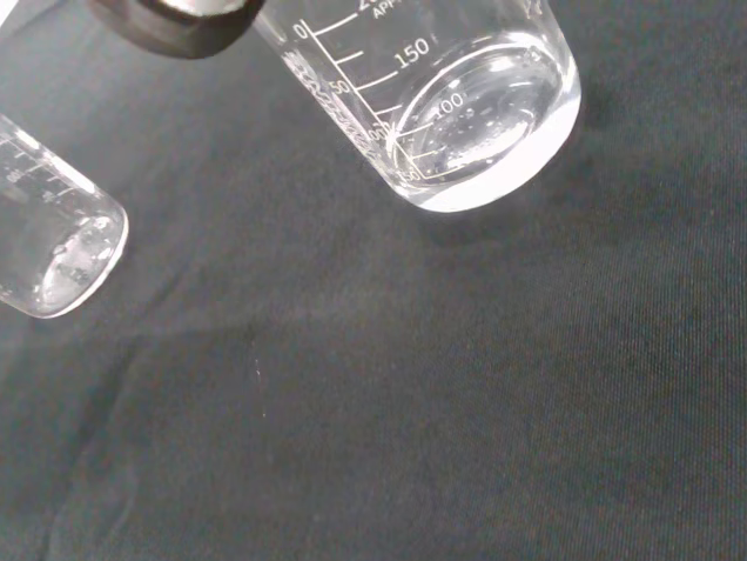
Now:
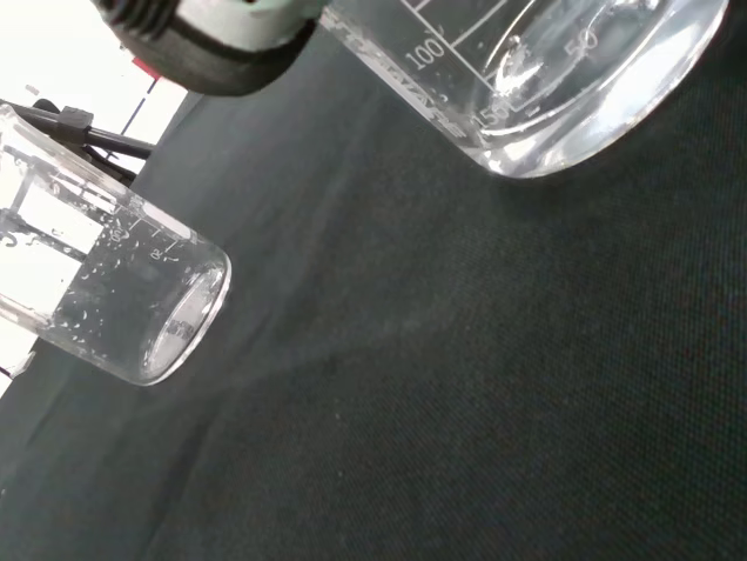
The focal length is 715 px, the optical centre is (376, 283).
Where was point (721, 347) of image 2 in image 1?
[521, 365]
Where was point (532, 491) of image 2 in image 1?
[408, 436]
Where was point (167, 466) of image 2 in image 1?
[83, 395]
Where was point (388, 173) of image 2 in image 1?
[291, 175]
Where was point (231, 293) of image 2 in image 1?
[130, 247]
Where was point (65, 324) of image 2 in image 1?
out of view
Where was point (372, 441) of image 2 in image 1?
[291, 395]
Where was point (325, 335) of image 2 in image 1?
[241, 306]
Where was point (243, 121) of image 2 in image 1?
[114, 57]
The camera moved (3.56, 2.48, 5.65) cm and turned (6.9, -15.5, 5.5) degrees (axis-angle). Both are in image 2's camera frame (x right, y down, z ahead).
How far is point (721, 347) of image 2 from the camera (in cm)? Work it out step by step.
Match in image 1: (521, 365)
Lens distortion: small
Corrected for the turn = (521, 365) rotated by (-6.9, 15.5, -5.5) degrees = (759, 441)
Disparity in y = 441 - 347 = 94 px
Pixels from centre = 441 - 283 = 158 px
Depth = (focal length * move down - pixels from centre * move ahead) / disparity = (715 * 2.48 - 158 * 5.65) / 94 = (1773.2 - 892.7) / 94 = 880.5 / 94 = 9.4 cm
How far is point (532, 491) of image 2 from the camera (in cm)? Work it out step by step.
Match in image 1: (408, 436)
Lens distortion: small
Corrected for the turn = (408, 436) rotated by (-6.9, 15.5, -5.5) degrees = (635, 526)
Disparity in x = 635 - 532 = 103 px
Pixels from centre = 635 - 376 = 259 px
Depth = (focal length * move right - pixels from centre * move ahead) / disparity = (715 * 3.56 - 259 * 5.65) / 103 = (2545.4 - 1463.35) / 103 = 1082.05 / 103 = 10.5 cm
